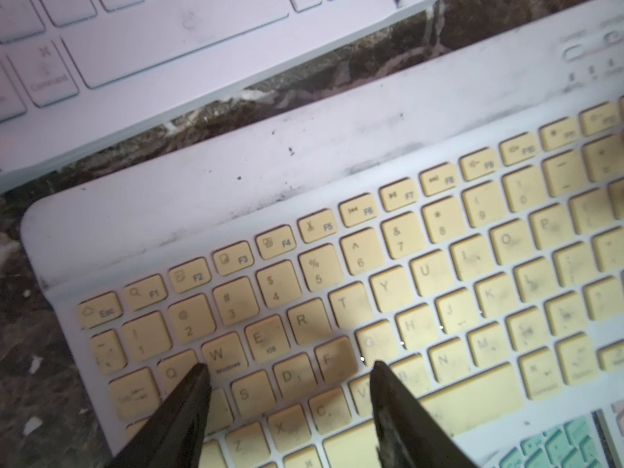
Operator: narrower than 28 millimetres, the yellow keypad?
Robot: yep
